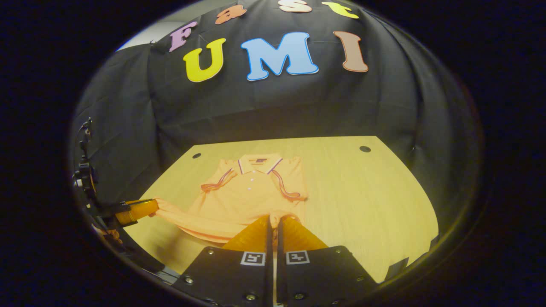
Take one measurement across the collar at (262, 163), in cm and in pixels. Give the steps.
Actual size ≈ 15.7 cm
Edges: (239, 164), (278, 163)
Size in pixels = sqrt((278 - 239)^2 + (164 - 163)^2) = 39 px
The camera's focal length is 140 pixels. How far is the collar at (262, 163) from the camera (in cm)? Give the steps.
Distance from the camera = focal length * actual size / size in pixels = 140 * 15.7 / 39 = 56.4 cm
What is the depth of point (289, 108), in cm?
62.3
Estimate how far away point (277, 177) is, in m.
0.41
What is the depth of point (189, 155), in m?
0.69
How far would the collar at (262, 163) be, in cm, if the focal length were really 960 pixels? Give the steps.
Distance from the camera = focal length * actual size / size in pixels = 960 * 15.7 / 39 = 386.5 cm
